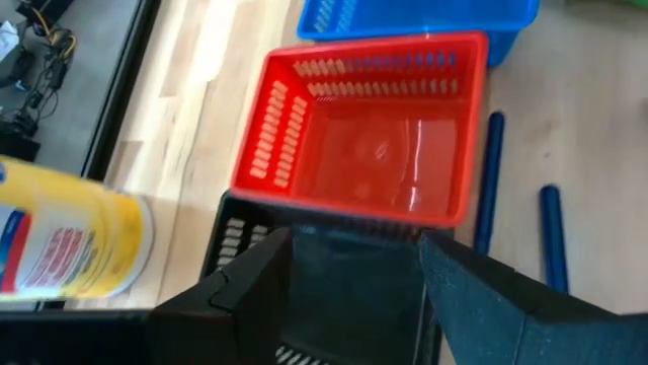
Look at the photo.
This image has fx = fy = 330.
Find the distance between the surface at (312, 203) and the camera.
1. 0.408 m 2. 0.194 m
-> 2
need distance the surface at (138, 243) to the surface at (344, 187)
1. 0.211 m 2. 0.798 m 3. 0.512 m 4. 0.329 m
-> 1
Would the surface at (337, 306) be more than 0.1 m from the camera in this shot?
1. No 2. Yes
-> 2
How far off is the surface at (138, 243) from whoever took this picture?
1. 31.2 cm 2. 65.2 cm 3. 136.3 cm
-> 1
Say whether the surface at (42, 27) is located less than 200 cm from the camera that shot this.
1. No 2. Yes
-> 1
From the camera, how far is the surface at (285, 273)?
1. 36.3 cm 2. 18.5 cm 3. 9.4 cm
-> 3
